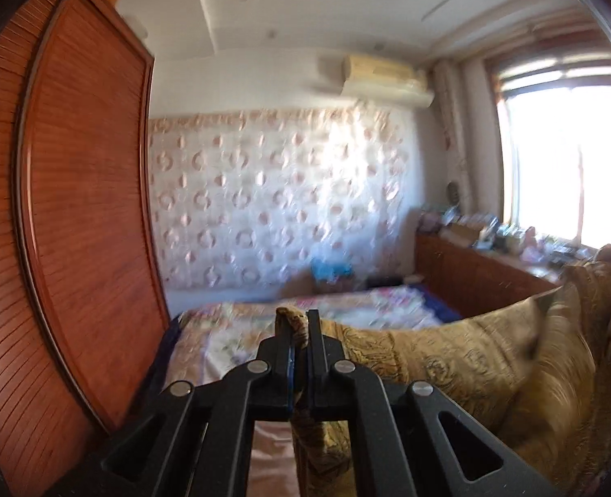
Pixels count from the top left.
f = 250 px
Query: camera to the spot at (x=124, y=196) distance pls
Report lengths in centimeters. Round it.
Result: 75 centimeters.
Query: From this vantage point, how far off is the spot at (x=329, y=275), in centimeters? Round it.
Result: The spot at (x=329, y=275) sits about 199 centimeters away.
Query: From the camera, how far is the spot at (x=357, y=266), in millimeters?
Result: Approximately 2175 millimeters.
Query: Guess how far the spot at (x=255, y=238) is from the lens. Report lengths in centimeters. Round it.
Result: Maybe 197 centimeters.
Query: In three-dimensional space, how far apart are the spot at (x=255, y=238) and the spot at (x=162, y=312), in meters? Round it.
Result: roughly 1.06 meters
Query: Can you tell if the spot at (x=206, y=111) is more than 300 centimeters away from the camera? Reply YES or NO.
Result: NO
